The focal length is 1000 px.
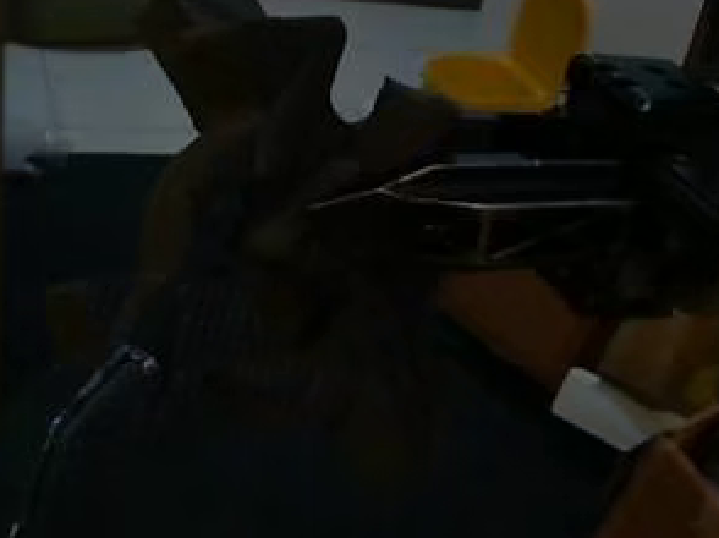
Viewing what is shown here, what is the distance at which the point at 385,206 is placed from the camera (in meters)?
0.20

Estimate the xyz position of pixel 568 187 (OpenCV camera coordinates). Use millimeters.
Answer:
(46, -18, 219)

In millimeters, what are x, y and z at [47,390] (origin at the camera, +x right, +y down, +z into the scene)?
(-28, 11, 90)

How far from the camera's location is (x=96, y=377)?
0.09 meters

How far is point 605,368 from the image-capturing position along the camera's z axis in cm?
129.2

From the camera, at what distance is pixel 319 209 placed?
20.0cm

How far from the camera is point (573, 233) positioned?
0.22 meters

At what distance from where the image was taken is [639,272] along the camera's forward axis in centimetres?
23.3

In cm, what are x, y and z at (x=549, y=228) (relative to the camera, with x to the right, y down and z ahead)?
(4.1, -0.9, 21.7)

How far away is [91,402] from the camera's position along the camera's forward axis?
0.09 metres

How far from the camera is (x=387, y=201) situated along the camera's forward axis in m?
0.20

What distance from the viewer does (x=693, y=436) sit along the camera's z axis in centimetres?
94.4
